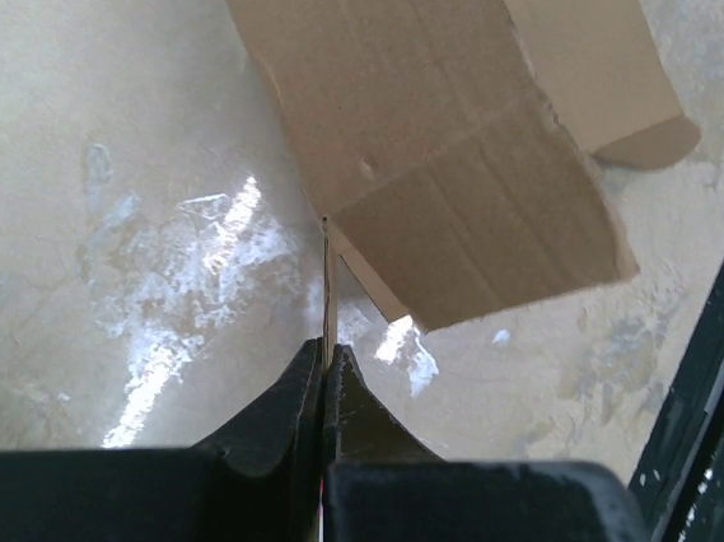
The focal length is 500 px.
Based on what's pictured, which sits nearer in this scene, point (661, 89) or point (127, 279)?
point (127, 279)

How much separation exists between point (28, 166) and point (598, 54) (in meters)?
0.289

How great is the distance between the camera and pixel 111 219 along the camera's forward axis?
23.2 cm

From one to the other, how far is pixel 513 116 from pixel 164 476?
81 millimetres

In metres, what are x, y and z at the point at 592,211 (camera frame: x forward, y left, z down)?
(0.092, -0.043, -0.011)

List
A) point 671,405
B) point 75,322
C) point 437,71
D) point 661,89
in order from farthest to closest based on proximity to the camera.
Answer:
1. point 671,405
2. point 661,89
3. point 75,322
4. point 437,71

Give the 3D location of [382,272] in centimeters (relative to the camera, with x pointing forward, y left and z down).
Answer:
(12.1, -0.5, 0.0)

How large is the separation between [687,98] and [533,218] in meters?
0.267

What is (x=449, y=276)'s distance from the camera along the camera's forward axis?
113 millimetres

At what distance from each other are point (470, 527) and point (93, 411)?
0.245m

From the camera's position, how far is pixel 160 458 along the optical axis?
0.108ft

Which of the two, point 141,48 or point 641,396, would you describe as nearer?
point 141,48

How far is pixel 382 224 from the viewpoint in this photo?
113mm

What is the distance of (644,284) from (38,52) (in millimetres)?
337

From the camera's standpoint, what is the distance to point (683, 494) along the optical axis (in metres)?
0.288

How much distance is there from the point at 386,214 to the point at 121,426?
19.1cm

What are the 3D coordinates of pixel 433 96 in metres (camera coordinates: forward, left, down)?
(0.097, -0.014, -0.034)

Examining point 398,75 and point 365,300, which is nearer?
point 398,75

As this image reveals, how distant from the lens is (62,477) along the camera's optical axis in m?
0.032

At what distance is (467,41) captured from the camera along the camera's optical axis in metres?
0.090

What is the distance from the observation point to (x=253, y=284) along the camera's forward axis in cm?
24.4

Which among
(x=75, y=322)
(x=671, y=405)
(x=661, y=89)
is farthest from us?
(x=671, y=405)

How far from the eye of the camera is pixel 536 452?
27.1 cm
